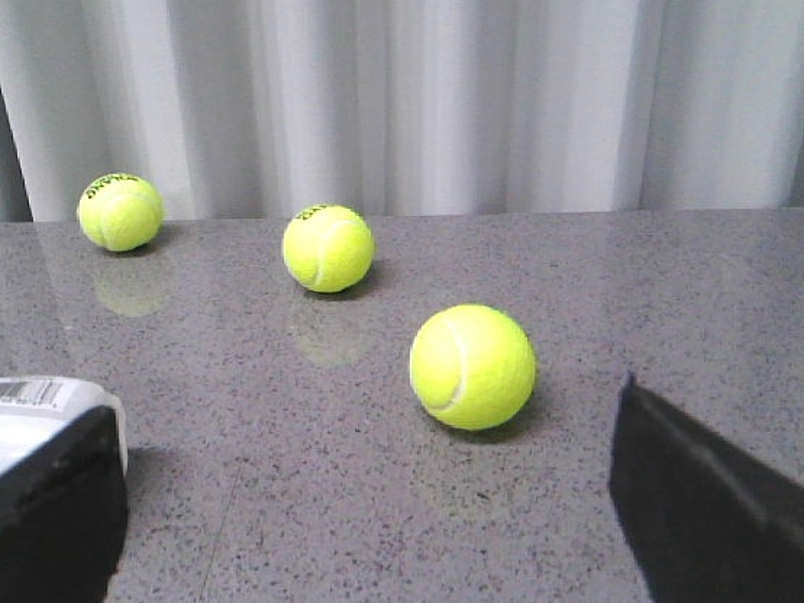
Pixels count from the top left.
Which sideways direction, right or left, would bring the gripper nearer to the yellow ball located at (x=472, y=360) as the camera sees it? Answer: right
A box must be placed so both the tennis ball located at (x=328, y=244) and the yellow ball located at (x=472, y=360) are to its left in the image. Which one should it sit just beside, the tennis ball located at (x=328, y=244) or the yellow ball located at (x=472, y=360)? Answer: the yellow ball
